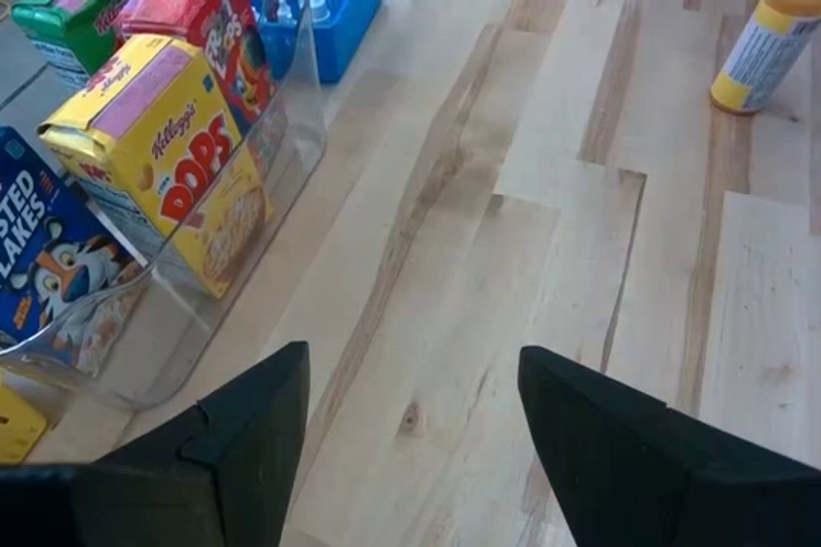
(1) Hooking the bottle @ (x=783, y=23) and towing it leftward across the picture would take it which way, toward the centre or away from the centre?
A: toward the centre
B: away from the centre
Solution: A
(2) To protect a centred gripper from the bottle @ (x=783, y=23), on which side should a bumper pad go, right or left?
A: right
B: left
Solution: A
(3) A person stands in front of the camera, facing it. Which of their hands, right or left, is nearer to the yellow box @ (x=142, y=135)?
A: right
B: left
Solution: A
